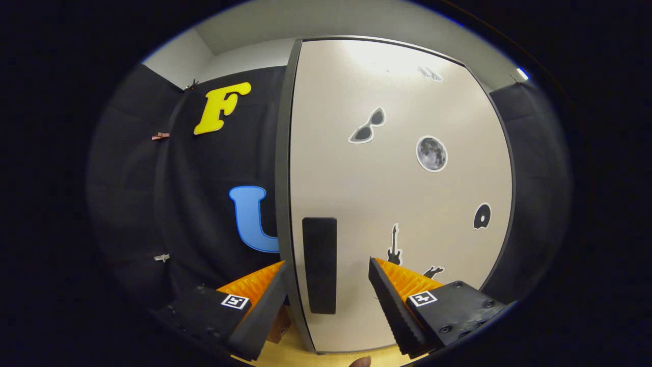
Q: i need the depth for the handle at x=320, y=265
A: 16.2 cm.
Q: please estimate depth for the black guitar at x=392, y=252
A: 16.3 cm.
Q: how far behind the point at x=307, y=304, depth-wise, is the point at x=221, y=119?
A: 43.1 cm.
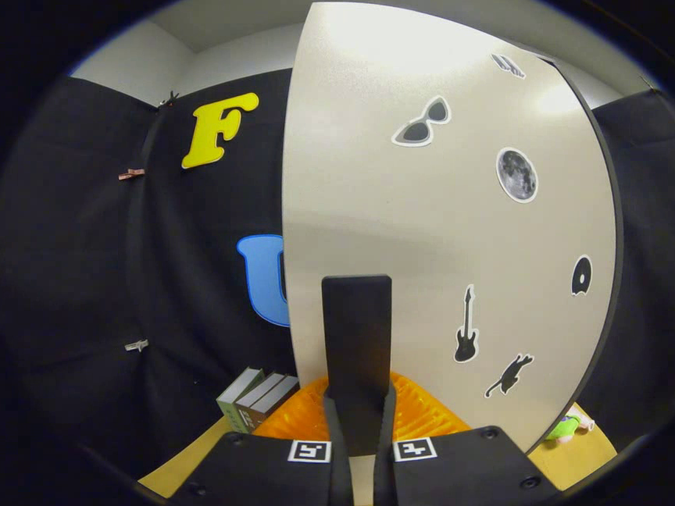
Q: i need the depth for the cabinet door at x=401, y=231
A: 15.2 cm.
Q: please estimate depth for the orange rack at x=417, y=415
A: 8.9 cm.
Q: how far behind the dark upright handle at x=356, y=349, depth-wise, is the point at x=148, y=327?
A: 55.7 cm.
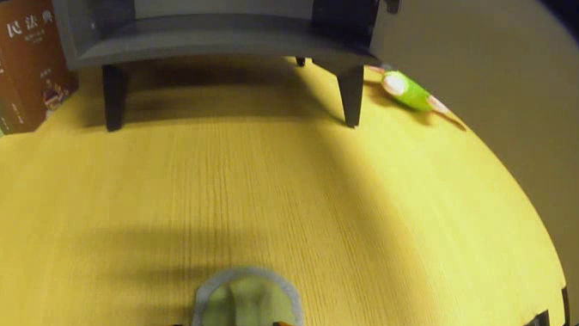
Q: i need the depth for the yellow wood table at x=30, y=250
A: 16.3 cm.
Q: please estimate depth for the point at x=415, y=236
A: 26.1 cm.
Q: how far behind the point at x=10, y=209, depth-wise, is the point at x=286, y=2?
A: 27.0 cm.
